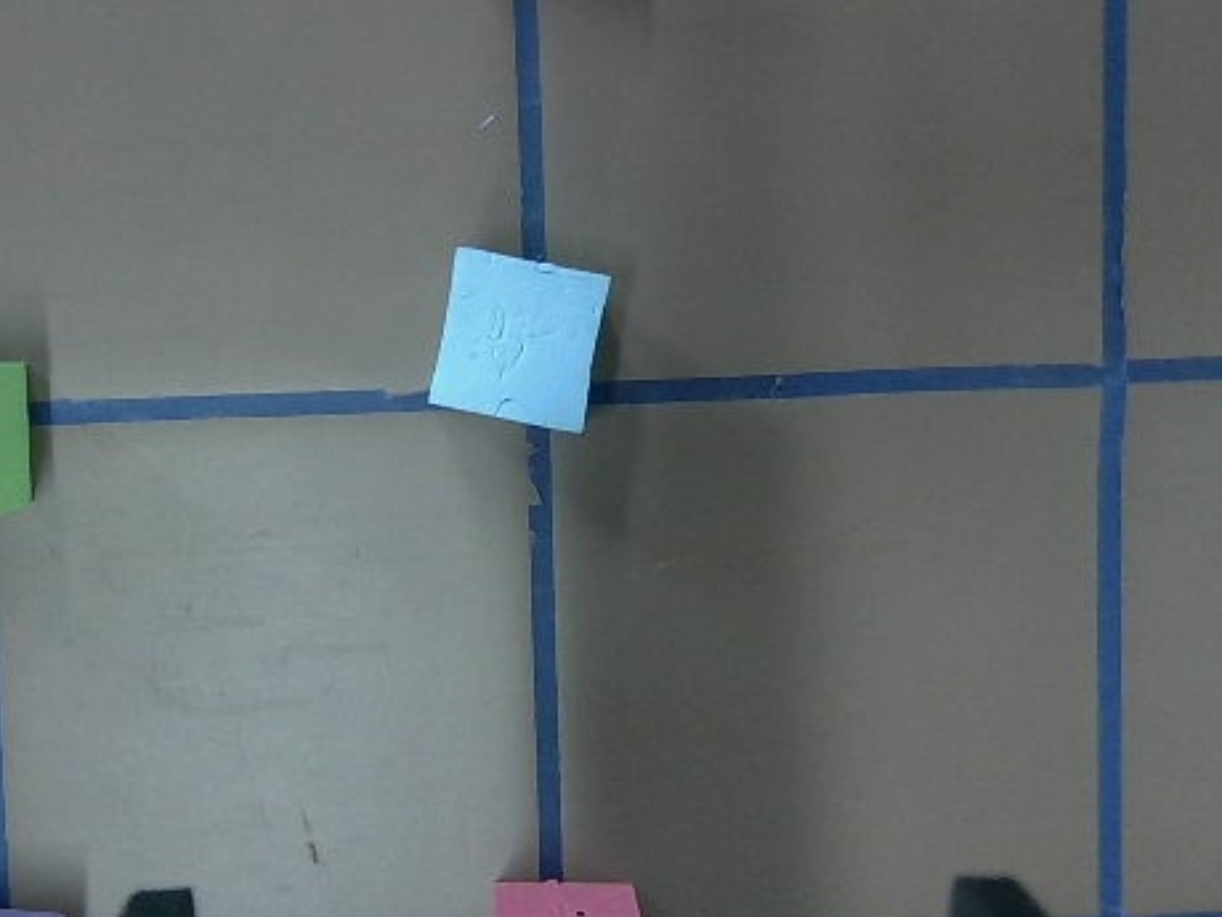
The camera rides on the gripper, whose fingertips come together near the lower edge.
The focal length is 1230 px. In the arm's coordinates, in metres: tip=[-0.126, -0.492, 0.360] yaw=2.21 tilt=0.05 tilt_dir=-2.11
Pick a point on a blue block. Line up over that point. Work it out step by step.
Blue block: at (519, 344)
Spot straight below the gripper: (516, 550)
Gap right in the image ≈ 0.001 m
Gap up in the image ≈ 0.085 m
Image right, in the arm's axes = (cos(yaw), sin(yaw)) = (cos(2.21), sin(2.21)) = (-0.597, 0.803)
Image up, in the arm's axes = (-sin(yaw), cos(yaw)) = (-0.803, -0.597)
Move = gap right × image right + gap up × image up = 0.001 × (-0.597, 0.803) + 0.085 × (-0.803, -0.597) = (-0.069, -0.050) m
New position = tip + move = (-0.126, -0.492) + (-0.069, -0.050) = (-0.195, -0.542) m
Length of the move = √((-0.069)² + (-0.050)²) = 0.085 m
Lined up before the move (within 0.02 m)? 0.085 ≥ 0.02, so no
